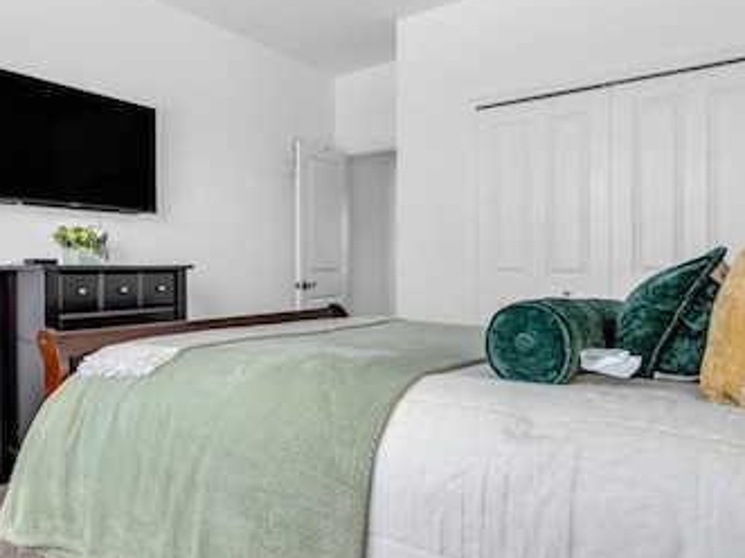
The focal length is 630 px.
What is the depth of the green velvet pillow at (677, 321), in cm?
137.3
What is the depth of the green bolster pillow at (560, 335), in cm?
131.2
